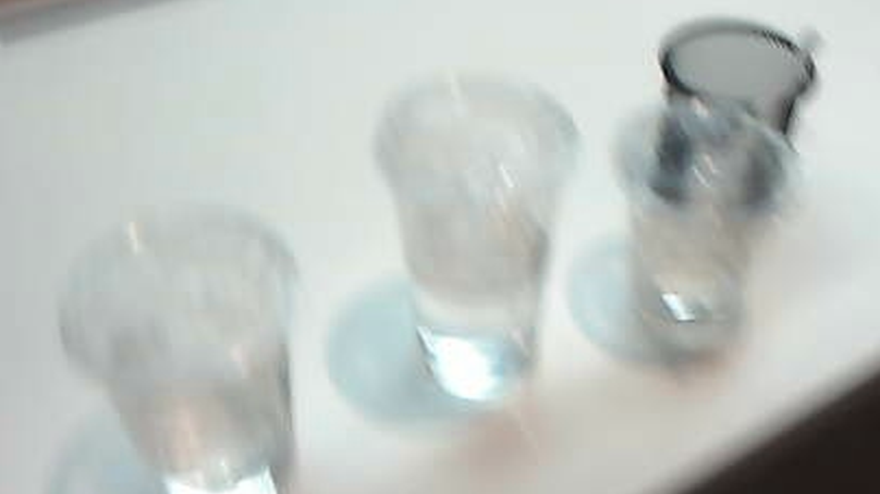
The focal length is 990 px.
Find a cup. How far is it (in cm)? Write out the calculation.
Location: (175, 303)
Opposite edges: (86, 373), (288, 373)
Size in the image = 288 − 86 = 202 px
True size ≈ 8.3 cm
Depth = focal length × true size ÷ size in the image = 990 × 8.3 ÷ 202 = 40.7 cm
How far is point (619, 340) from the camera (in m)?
0.554
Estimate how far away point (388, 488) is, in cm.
48.1
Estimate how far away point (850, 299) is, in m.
0.582
